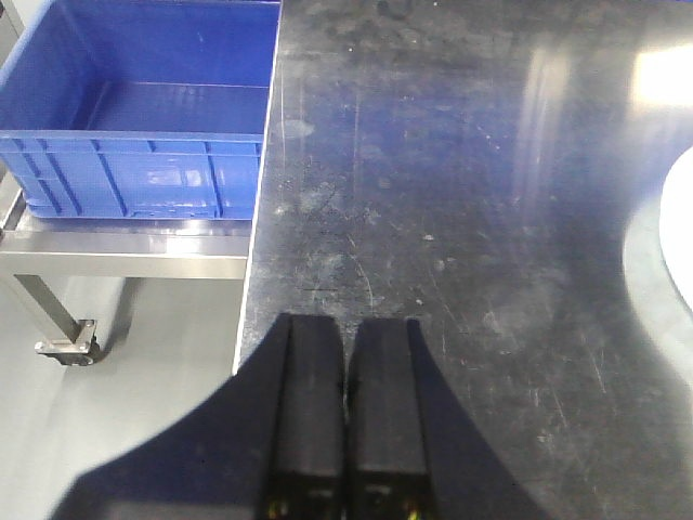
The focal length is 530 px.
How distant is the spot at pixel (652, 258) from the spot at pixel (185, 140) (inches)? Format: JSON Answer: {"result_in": 20.3}
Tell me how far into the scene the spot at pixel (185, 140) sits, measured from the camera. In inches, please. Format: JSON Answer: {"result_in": 25.4}
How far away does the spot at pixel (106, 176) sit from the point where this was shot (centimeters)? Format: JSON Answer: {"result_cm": 69.2}
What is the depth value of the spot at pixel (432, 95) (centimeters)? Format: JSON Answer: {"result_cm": 35.7}
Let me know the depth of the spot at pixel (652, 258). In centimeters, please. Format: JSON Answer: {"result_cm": 27.7}
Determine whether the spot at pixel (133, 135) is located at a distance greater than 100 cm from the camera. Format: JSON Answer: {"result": false}
